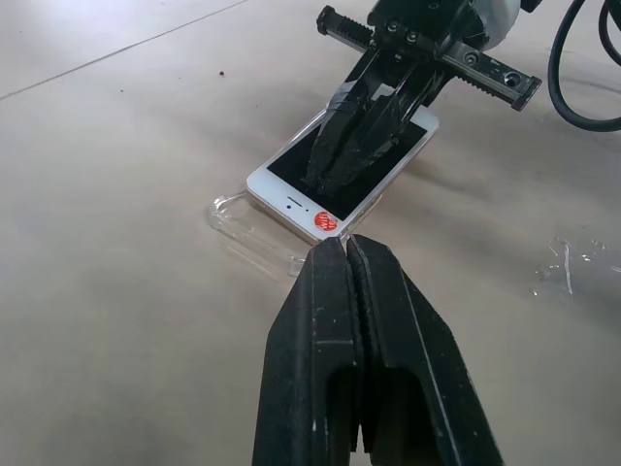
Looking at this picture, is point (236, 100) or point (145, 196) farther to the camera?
point (236, 100)

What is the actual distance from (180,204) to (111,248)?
0.129 ft

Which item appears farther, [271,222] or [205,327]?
[271,222]

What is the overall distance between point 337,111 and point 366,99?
0.02 m

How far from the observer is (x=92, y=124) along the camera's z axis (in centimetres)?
23.0

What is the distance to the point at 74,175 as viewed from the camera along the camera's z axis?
7.95 inches

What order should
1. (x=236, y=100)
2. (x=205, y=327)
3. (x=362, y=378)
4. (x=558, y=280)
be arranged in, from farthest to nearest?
(x=236, y=100) → (x=558, y=280) → (x=205, y=327) → (x=362, y=378)

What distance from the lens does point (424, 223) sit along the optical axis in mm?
203

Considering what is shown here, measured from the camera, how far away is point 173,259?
0.17 metres

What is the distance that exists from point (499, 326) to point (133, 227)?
175 mm

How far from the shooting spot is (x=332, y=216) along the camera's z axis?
0.19 m

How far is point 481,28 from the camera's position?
0.18 meters

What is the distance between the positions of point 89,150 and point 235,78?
0.371 ft

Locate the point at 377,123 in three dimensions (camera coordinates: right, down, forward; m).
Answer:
(0.030, -0.049, 0.168)

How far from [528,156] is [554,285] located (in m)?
0.10

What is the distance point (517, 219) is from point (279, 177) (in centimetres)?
13.3

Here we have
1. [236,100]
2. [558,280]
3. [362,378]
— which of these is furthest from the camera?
[236,100]

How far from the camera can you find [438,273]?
18.4 centimetres

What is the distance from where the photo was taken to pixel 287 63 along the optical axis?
0.959 feet

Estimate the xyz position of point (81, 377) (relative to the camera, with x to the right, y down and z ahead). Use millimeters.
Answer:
(-84, 52, 138)

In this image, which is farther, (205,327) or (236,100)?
(236,100)

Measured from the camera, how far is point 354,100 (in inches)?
6.75

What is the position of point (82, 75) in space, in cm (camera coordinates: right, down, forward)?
(-15.9, -11.1, 26.3)
